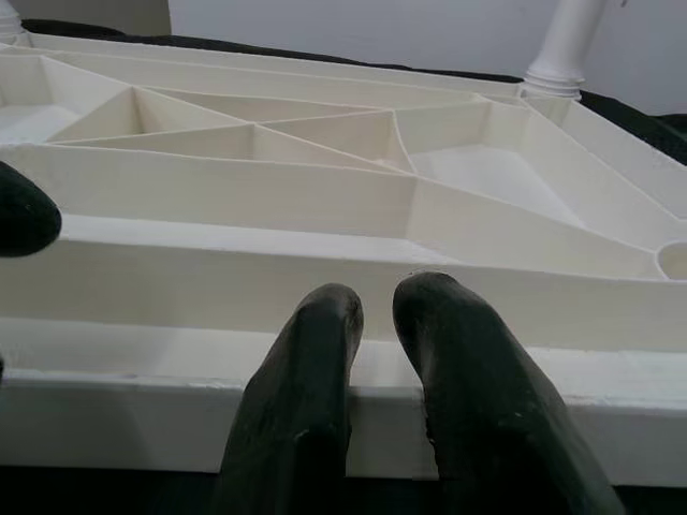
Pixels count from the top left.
Question: what's the real distance point (408, 319) to point (174, 402)
A. 56mm B. 29mm C. 15mm D. 108mm
Answer: A

Question: I'd like the distance from the camera to point (396, 416).
A. 155mm B. 83mm
Answer: B

Question: Compute the depth of point (425, 185) in camera coordinates.
A. 142mm B. 73mm
Answer: A

Question: From where the camera is, is point (222, 334) the more distant one compared to point (603, 399)?
A. Yes B. No
Answer: A

Question: Depth to point (408, 319), please.
A. 198mm B. 132mm C. 88mm
Answer: C

